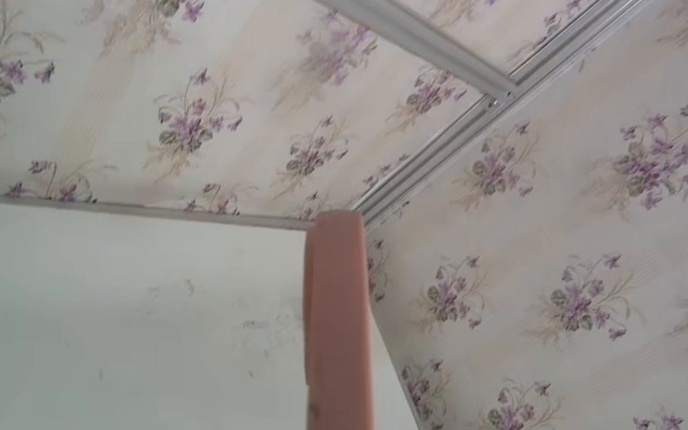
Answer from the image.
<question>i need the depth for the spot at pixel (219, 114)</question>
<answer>25.6 in</answer>
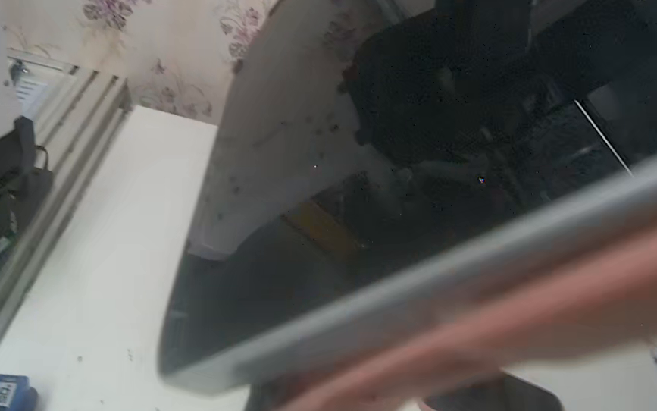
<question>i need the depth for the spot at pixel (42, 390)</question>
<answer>17.2 in</answer>
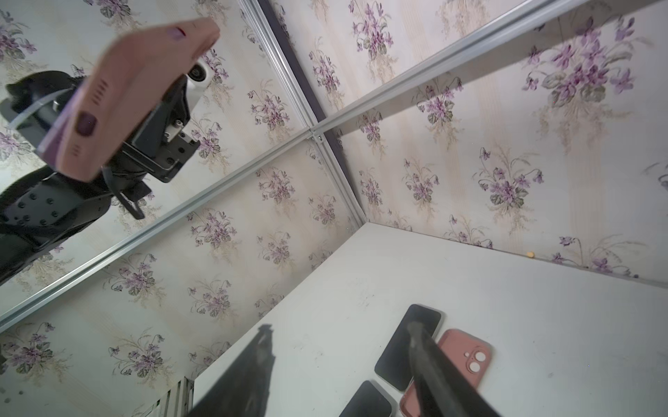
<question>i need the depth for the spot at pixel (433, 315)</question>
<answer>17.4 in</answer>
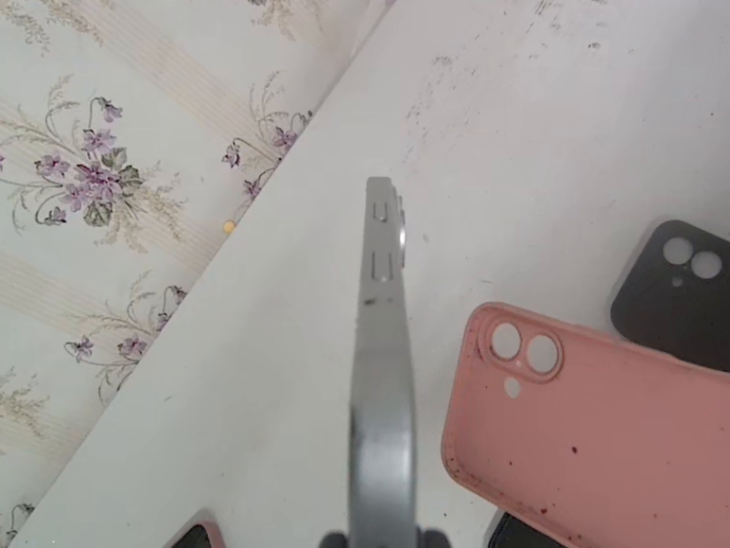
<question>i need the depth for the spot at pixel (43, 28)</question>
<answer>19.1 in</answer>
